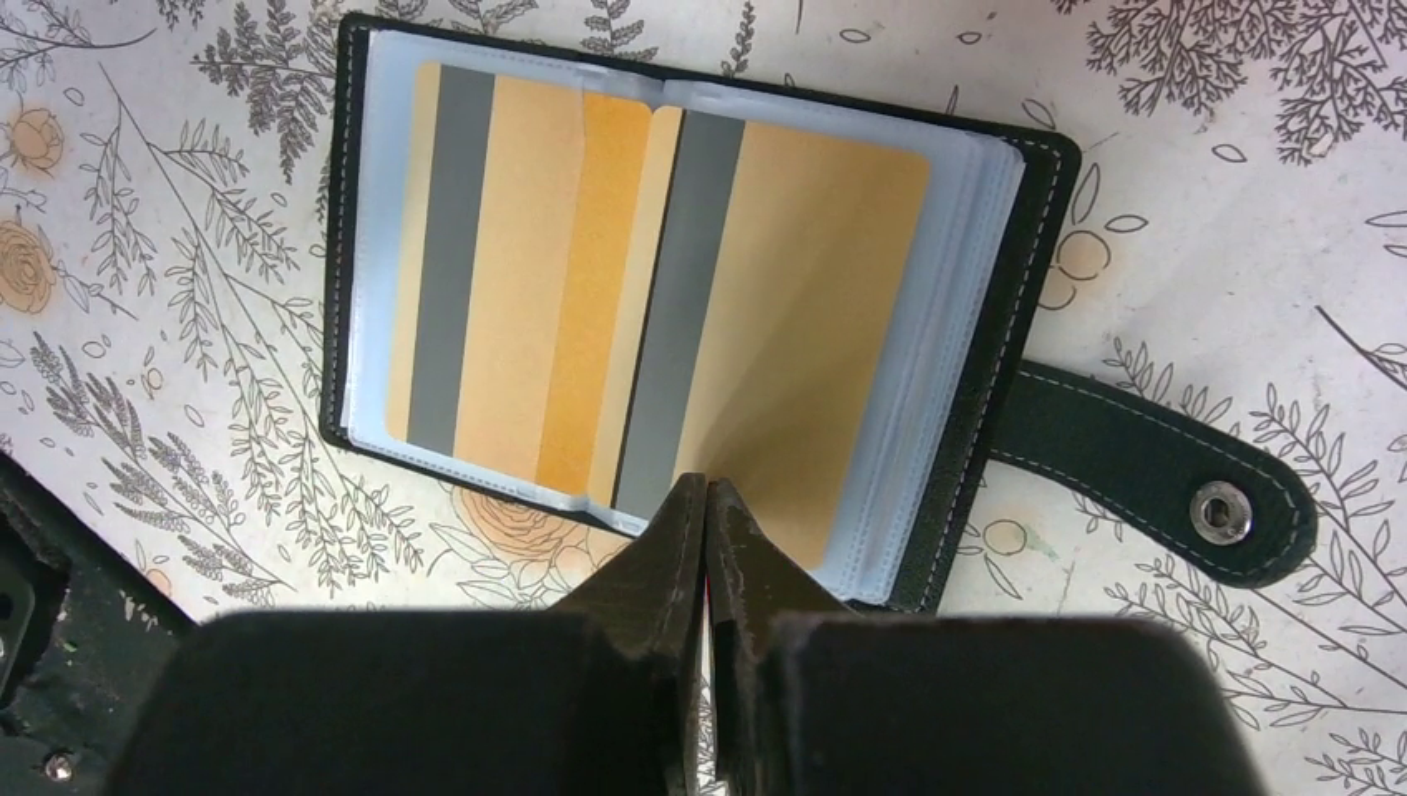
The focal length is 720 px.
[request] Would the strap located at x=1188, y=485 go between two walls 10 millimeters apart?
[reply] No
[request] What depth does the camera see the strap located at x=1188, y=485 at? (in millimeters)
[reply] 114 millimeters
